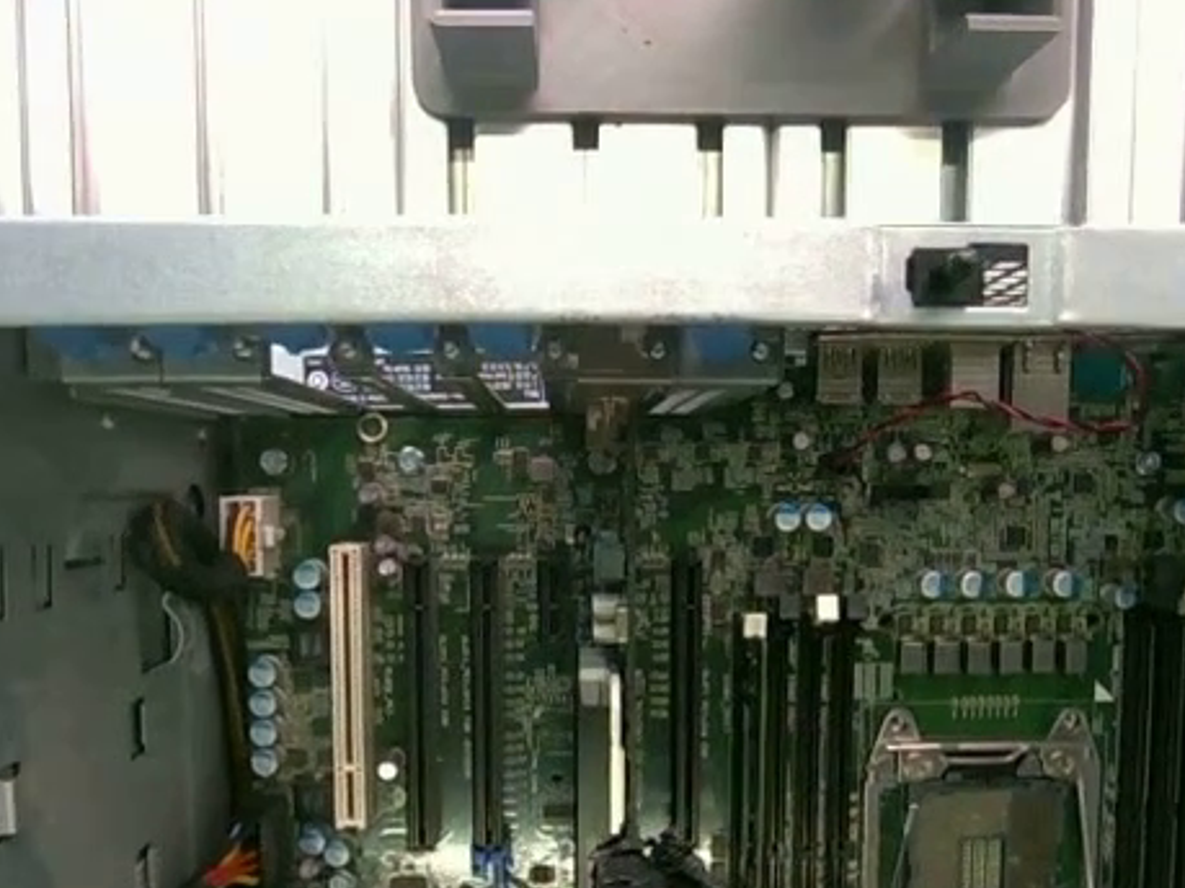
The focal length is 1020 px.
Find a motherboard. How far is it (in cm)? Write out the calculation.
Location: (791, 638)
Edge pixels: (252, 650), (1127, 677)
Apparent size = sqrt((1127 - 252)^2 + (677 - 650)^2) = 875 px
Real size ≈ 27.4 cm
Depth = focal length * real size / apparent size = 1020 * 27.4 / 875 = 31.9 cm
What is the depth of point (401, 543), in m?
0.31
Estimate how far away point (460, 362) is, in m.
0.20
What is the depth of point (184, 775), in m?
0.28
